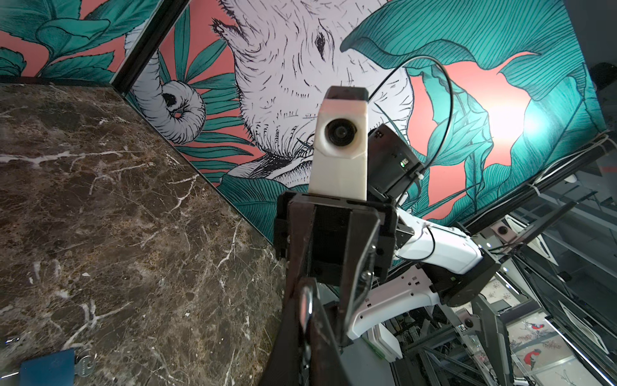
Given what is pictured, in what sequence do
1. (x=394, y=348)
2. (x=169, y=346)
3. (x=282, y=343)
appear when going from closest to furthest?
(x=282, y=343), (x=169, y=346), (x=394, y=348)

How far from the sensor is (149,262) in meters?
0.379

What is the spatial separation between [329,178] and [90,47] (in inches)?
25.92

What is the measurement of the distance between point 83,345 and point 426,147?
2.602 feet

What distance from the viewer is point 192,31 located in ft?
1.902

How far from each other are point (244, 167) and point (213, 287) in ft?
1.164

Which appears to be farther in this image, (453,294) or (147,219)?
(147,219)

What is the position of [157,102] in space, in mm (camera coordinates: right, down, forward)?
(-434, -235, 649)

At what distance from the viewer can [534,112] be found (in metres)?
0.585

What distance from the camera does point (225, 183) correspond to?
723 millimetres

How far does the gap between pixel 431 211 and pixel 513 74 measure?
39.8 cm

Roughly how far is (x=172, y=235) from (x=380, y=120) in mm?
588

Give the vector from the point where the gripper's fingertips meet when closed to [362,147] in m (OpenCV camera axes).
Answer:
(0.041, -0.075, 0.050)

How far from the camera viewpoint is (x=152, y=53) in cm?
59.9

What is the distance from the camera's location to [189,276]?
16.57 inches

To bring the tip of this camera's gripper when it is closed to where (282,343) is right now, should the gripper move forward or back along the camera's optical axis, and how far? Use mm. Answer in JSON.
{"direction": "back", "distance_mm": 26}

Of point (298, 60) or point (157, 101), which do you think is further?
point (157, 101)

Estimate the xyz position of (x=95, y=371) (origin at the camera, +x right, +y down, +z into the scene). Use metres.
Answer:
(-0.248, 0.208, 0.260)

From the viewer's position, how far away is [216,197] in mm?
633

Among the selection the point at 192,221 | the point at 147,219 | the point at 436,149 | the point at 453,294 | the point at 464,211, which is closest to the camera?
the point at 453,294

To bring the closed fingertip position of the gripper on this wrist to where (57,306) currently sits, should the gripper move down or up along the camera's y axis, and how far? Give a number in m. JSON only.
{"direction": "down", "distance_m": 0.089}

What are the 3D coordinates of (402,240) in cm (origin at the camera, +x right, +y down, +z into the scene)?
(13.6, 6.9, 29.3)

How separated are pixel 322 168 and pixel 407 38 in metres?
0.561

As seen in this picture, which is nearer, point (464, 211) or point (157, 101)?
point (157, 101)

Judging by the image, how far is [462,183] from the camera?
0.674 m

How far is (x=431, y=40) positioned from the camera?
1.787ft

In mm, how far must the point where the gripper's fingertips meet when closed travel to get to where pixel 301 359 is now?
25
